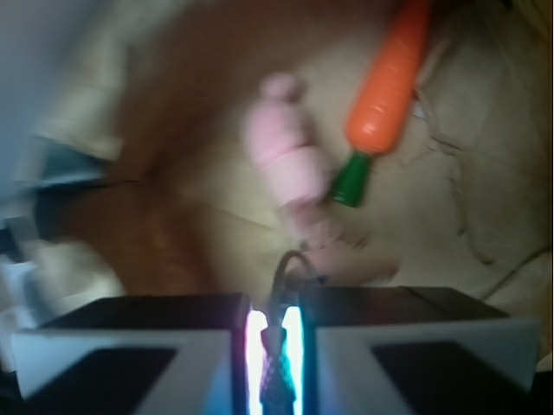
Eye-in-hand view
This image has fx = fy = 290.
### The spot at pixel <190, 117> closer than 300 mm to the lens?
Yes.

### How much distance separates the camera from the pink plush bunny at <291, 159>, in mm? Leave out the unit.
167

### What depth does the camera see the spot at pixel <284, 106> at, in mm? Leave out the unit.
175

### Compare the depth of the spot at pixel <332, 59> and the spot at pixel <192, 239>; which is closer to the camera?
spot at pixel <332, 59>

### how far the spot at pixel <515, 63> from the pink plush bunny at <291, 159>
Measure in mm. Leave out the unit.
138

